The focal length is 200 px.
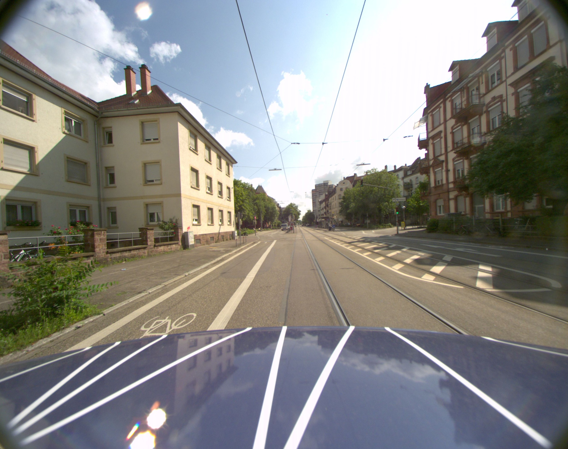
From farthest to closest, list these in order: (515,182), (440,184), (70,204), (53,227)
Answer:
(440,184) > (70,204) > (53,227) > (515,182)

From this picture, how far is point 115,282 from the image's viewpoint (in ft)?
21.7

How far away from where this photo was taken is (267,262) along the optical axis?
9010mm

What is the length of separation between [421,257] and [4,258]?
14.3 meters

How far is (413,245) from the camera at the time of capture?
12802 mm

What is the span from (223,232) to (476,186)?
2110 cm

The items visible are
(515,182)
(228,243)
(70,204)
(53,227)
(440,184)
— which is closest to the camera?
(515,182)

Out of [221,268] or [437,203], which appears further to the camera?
[437,203]

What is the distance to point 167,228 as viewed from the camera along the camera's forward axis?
44.7ft

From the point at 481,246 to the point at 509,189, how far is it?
10.5 feet

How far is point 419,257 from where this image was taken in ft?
29.1

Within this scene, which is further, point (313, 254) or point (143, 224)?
point (143, 224)

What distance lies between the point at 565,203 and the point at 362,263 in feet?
40.4

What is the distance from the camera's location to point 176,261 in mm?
10424

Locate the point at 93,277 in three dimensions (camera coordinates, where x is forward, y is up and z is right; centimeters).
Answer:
(372, -95, -357)

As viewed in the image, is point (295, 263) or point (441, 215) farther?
point (441, 215)

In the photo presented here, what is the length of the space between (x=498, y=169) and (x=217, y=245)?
20.3 m

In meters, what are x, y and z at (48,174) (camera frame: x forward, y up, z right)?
(11.56, 3.02, -13.68)

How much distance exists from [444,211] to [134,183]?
31590 millimetres

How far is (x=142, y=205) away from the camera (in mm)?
14466

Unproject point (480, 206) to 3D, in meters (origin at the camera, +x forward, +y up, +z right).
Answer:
(19.76, 1.96, 19.37)

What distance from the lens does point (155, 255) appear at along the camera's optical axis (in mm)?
11442

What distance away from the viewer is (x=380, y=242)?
15351mm
